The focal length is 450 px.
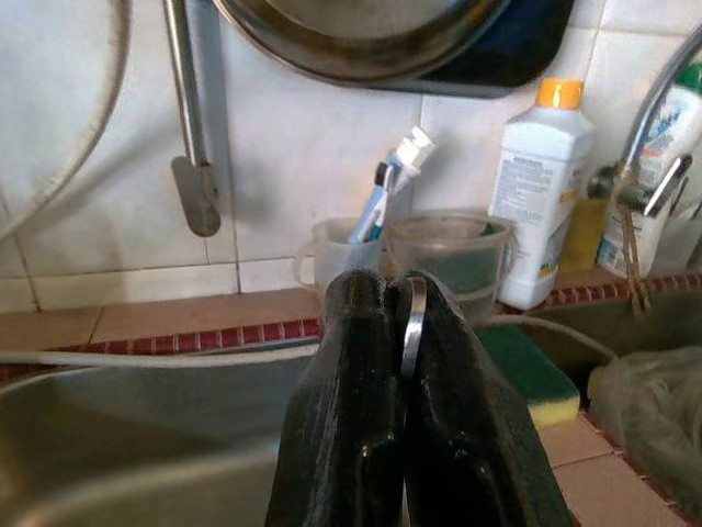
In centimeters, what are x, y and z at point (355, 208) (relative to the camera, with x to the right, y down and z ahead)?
(0.4, -5.8, 47.1)

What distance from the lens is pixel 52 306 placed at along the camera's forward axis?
430 millimetres

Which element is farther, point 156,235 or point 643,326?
point 643,326

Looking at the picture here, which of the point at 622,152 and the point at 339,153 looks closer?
the point at 339,153

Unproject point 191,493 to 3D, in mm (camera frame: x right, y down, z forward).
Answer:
(-159, 228, 433)

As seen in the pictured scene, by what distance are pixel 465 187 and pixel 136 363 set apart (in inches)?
14.79

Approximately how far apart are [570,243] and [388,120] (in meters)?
0.275

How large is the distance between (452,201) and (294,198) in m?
0.179

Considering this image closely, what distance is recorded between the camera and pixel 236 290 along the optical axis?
0.477 m

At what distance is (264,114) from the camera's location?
1.328 feet

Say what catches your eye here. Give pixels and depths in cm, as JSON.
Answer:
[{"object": "spoon", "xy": [411, 320], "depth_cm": 7.5}]

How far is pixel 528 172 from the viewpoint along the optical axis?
1.380 ft

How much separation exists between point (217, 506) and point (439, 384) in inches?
17.61

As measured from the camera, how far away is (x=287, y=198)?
447mm

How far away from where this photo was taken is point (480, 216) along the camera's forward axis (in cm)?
47.1

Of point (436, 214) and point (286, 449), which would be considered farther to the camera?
point (436, 214)

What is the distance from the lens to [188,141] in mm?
367

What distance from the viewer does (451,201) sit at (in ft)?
1.639
